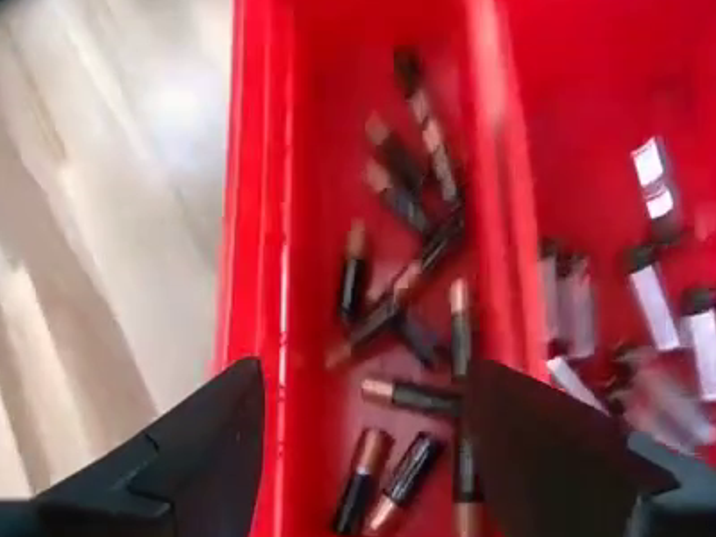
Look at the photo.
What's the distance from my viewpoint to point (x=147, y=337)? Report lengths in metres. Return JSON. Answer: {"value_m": 0.32}
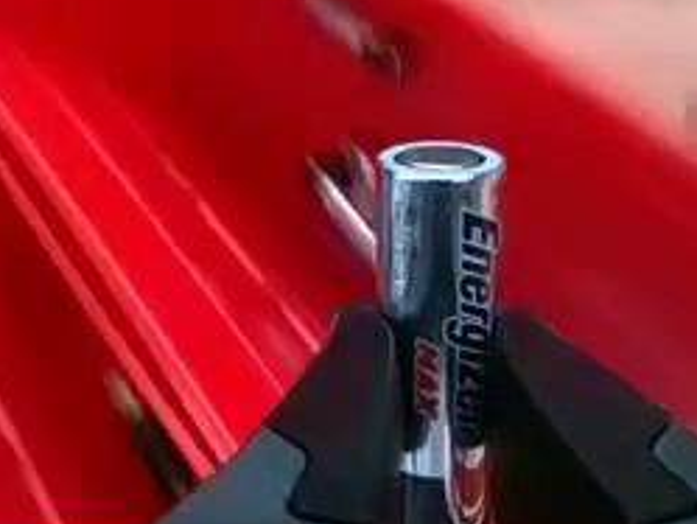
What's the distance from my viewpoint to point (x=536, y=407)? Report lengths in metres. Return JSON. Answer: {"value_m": 0.08}
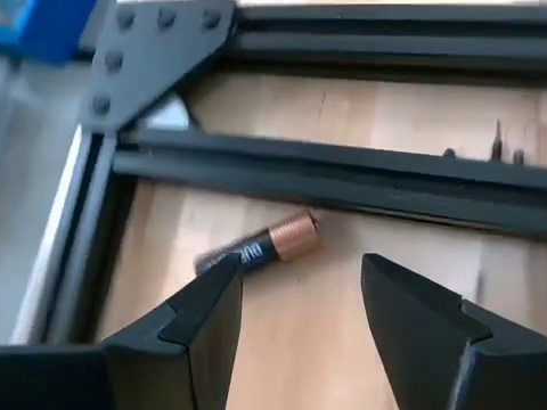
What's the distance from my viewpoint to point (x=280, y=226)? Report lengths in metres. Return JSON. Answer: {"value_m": 0.14}
